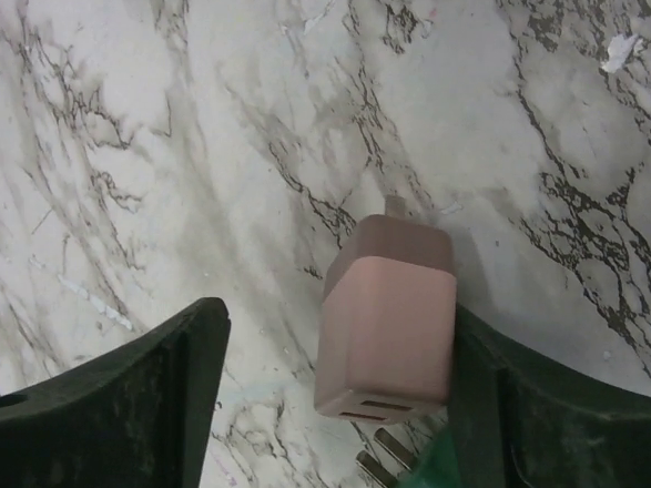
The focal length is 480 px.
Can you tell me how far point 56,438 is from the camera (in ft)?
0.202

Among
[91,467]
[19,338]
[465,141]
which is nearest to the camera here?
[91,467]

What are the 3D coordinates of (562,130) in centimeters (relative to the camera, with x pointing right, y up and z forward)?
(6.2, 3.0, 12.2)

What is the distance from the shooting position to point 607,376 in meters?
0.128

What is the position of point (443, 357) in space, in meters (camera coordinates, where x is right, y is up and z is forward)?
(0.028, -0.027, 0.114)

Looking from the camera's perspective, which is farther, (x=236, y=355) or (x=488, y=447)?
(x=236, y=355)

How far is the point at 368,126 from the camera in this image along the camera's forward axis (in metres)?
0.150

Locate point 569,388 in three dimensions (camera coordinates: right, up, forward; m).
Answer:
(0.039, -0.023, 0.075)

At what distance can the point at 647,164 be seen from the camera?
11.4 centimetres

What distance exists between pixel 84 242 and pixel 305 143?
14.0 cm

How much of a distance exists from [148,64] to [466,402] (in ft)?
0.564

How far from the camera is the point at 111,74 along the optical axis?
8.10 inches

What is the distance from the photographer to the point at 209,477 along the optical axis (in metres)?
0.230

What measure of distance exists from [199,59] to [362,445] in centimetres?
15.6

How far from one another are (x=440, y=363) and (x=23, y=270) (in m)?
0.257

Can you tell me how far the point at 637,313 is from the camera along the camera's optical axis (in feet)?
0.399

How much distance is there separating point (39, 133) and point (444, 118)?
0.205 metres

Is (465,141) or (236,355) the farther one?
(236,355)

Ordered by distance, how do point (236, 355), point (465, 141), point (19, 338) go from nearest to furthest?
point (465, 141) → point (236, 355) → point (19, 338)

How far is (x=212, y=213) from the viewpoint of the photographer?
192mm

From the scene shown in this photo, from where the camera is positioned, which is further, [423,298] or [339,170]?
[339,170]

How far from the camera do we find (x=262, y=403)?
0.200 metres

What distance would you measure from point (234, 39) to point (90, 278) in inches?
5.73
